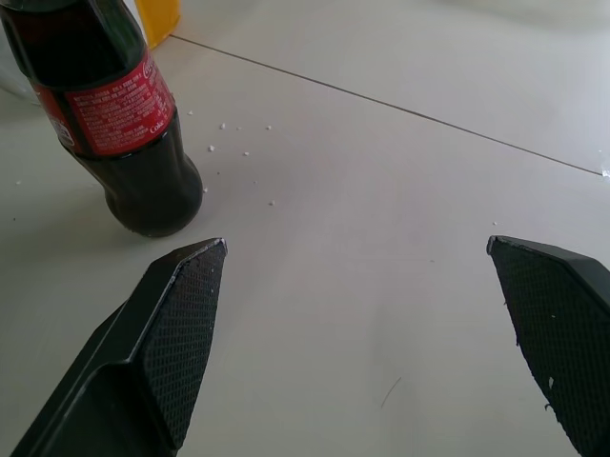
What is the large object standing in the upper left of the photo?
It is a bottle of cola with a red label.
What's the z-distance of point (60, 388) from the camera?
approx. 5.5 cm
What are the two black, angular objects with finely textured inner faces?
They are the fingers of the gripper.
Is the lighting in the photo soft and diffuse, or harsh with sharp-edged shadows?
Soft and diffuse.
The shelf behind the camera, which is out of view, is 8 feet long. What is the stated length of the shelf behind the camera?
8 feet.
